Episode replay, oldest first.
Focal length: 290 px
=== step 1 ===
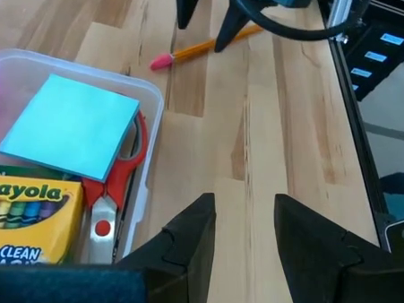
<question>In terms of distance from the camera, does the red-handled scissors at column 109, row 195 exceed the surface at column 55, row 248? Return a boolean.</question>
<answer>true</answer>
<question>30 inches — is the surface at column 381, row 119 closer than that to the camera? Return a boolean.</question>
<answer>false</answer>
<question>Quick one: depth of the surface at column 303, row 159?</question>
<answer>11.5 inches</answer>
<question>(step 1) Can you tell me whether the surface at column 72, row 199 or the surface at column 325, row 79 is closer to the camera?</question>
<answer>the surface at column 72, row 199</answer>
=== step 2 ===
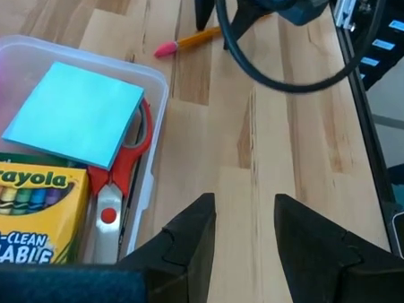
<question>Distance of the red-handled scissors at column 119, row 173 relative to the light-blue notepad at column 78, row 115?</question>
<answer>2.1 inches</answer>
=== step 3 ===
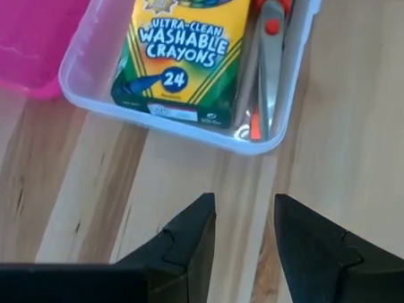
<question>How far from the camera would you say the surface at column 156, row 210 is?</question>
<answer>7.3 inches</answer>
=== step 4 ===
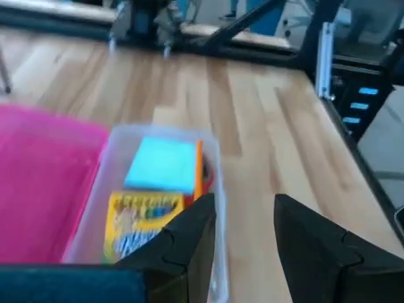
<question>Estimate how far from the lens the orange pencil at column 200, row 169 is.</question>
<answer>13.1 inches</answer>
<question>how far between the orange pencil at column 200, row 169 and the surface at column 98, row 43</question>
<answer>15.6 inches</answer>
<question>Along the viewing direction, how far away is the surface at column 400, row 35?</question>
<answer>23.8 inches</answer>
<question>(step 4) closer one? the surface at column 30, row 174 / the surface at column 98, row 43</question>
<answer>the surface at column 30, row 174</answer>
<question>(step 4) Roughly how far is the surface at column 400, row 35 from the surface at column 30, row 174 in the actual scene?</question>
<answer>29.0 inches</answer>
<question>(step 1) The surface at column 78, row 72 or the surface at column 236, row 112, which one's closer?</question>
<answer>the surface at column 78, row 72</answer>
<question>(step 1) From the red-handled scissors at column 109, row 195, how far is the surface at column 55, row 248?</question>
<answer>1.9 inches</answer>
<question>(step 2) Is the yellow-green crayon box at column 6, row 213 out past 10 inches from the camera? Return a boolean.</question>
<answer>false</answer>
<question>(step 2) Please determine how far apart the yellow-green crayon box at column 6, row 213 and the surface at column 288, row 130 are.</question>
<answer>9.5 inches</answer>
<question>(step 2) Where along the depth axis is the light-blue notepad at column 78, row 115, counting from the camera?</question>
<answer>8.6 inches</answer>
